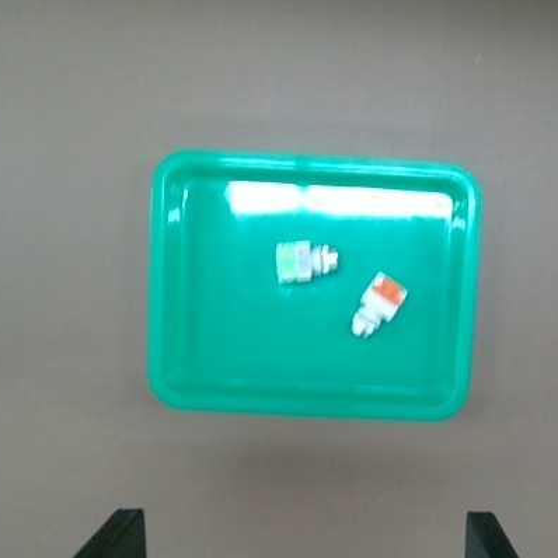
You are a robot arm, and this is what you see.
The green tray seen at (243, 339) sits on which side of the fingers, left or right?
Left.

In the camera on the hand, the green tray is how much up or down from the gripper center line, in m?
0.001 meters up.

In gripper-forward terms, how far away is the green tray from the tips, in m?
0.423 meters.

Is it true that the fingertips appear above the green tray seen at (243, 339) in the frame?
No.

